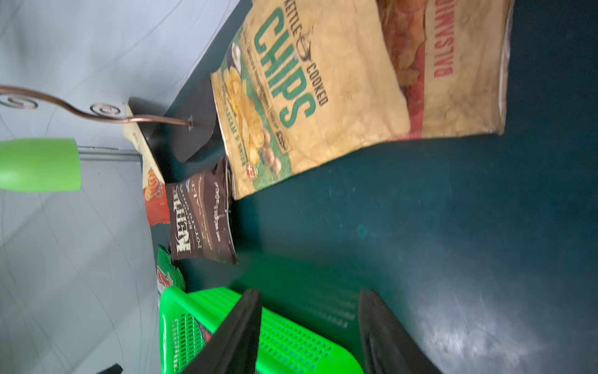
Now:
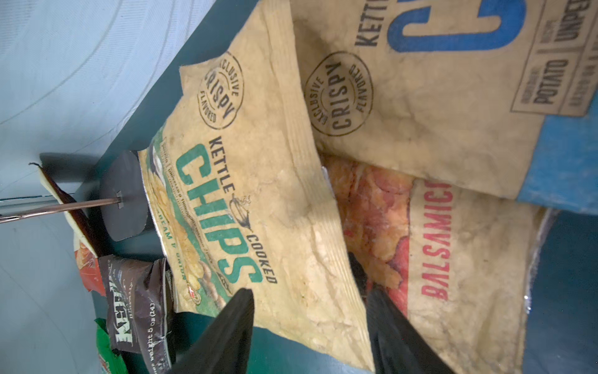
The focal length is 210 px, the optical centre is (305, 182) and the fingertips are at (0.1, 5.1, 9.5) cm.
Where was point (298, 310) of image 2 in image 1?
[344, 111]
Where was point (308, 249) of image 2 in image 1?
[354, 46]
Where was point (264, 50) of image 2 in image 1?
out of view
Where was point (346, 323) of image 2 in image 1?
[380, 99]
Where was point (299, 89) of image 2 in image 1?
out of view
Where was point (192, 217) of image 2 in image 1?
[262, 83]
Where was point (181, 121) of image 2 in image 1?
[260, 3]
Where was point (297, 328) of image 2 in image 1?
[342, 131]
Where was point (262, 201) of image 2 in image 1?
[322, 23]
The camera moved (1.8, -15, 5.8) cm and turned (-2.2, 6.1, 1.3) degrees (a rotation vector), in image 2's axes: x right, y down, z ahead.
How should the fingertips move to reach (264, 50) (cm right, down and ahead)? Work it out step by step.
Match in image 1: out of view, so can't triangulate
Depth by eye ~ 11.2 cm
Right of the camera ~ -2.2 cm
Down from the camera ~ -6.5 cm
From the fingertips = (right, down, depth) - fingertips = (-2.2, -6.5, 11.2) - (0.1, 5.1, 9.5) = (-2.3, -11.6, 1.7) cm
Between the fingers? no
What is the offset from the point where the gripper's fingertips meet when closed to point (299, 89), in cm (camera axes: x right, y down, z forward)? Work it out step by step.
Match in image 1: out of view, so can't triangulate
Depth by eye ~ 10.4 cm
Right of the camera ~ -0.3 cm
Down from the camera ~ -4.3 cm
From the fingertips = (right, down, depth) - fingertips = (-0.3, -4.3, 10.4) - (0.1, 5.1, 9.5) = (-0.4, -9.4, 0.9) cm
Between the fingers? no
